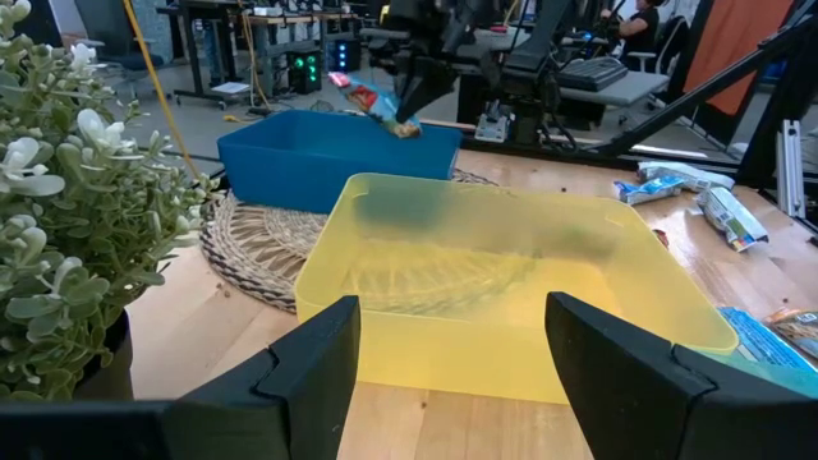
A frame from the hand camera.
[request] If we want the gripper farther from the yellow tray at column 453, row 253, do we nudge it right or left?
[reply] left
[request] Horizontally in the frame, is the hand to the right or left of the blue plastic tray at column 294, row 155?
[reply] right
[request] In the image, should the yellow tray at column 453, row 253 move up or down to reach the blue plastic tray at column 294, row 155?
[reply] up
